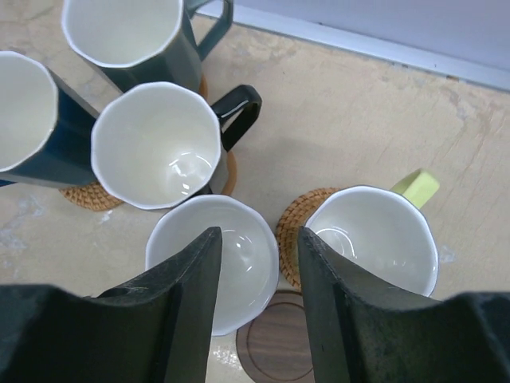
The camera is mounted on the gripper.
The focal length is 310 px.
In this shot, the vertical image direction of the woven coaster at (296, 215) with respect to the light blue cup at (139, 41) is down.
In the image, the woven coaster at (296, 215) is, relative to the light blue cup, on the right.
